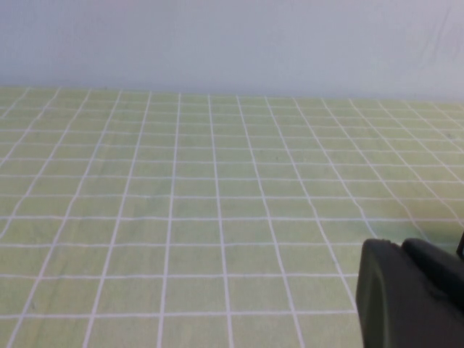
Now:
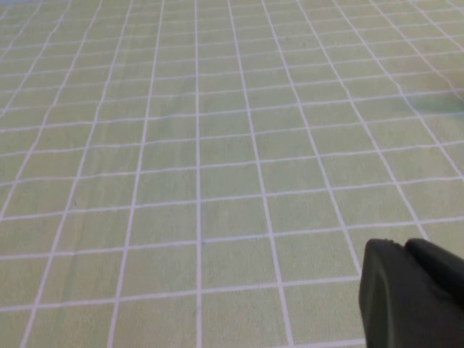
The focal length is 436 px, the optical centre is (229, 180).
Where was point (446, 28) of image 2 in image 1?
[406, 157]
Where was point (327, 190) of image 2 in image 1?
[291, 313]
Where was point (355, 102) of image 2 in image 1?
[321, 222]
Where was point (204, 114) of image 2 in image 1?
[176, 219]
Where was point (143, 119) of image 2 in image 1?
[115, 218]
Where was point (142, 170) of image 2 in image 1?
[107, 275]
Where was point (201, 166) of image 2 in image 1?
[168, 275]
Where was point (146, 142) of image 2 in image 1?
[115, 244]
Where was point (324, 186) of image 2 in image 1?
[288, 309]
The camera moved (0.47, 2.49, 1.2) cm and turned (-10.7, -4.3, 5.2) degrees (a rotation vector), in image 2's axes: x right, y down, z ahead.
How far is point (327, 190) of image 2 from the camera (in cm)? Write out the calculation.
Match in image 1: (291, 313)
Lens distortion: small
Corrected for the turn = (291, 313) rotated by (10.7, 4.3, -5.2) degrees = (330, 222)
Disparity in y = 222 - 190 = 32 px
Pixels from centre = 222 - 180 = 42 px
Depth = (focal length * move down - pixels from centre * move ahead) / disparity = (436 * 2.49 - 42 * 1.2) / 32 = (1085.64 - 50.4) / 32 = 1035.24 / 32 = 32.4 cm
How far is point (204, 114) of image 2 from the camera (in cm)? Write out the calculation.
Match in image 1: (176, 219)
Lens distortion: small
Corrected for the turn = (176, 219) rotated by (10.7, 4.3, -5.2) degrees = (209, 141)
Disparity in y = 141 - 114 = 27 px
Pixels from centre = 141 - 180 = -39 px
Depth = (focal length * move down - pixels from centre * move ahead) / disparity = (436 * 2.49 - (-39) * 1.2) / 27 = (1085.64 - (-46.8)) / 27 = 1132.44 / 27 = 41.9 cm
